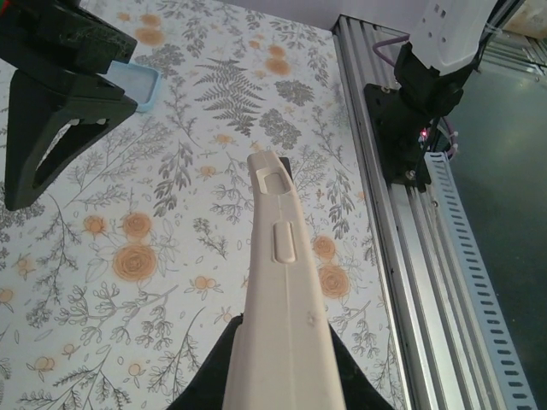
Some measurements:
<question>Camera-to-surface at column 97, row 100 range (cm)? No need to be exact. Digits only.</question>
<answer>16</answer>
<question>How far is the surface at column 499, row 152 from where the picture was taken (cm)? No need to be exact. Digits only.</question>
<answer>62</answer>
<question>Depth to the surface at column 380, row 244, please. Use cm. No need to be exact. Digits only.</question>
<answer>45</answer>
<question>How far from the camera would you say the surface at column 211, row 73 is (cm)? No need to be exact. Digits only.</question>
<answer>53</answer>
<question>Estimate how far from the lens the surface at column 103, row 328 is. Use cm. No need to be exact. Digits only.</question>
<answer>31</answer>
